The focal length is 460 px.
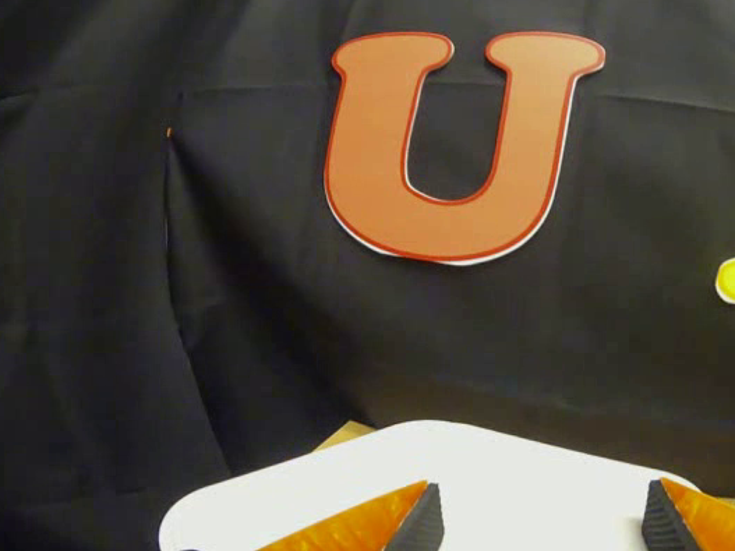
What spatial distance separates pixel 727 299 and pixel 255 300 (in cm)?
56.5

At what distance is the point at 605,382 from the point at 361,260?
303 mm

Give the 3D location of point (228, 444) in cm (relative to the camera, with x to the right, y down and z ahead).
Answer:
(-26.3, 30.1, 69.0)

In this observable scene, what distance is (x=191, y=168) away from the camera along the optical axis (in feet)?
1.876

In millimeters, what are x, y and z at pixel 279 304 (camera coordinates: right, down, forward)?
(-119, 41, 588)

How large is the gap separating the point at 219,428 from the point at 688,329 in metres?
0.692

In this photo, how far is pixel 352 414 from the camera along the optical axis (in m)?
0.650

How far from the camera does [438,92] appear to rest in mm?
432

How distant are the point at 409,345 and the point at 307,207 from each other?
0.216 metres

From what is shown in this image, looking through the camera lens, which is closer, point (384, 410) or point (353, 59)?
point (353, 59)

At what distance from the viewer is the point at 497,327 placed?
1.439ft

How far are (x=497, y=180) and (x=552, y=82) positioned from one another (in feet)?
0.409

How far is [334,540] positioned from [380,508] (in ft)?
0.082

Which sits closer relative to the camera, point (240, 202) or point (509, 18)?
point (509, 18)

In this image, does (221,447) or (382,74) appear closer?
(382,74)

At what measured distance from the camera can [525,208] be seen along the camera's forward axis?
1.308 ft

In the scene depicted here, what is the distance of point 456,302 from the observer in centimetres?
45.5

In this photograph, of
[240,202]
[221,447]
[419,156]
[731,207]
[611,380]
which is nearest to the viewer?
[731,207]

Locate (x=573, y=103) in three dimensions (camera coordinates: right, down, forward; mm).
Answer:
(178, -191, 363)

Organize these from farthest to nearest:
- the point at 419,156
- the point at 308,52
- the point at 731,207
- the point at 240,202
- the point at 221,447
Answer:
the point at 221,447
the point at 240,202
the point at 308,52
the point at 419,156
the point at 731,207

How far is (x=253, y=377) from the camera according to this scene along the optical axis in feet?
2.156

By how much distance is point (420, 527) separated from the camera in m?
0.118

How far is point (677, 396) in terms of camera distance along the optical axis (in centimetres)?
34.8
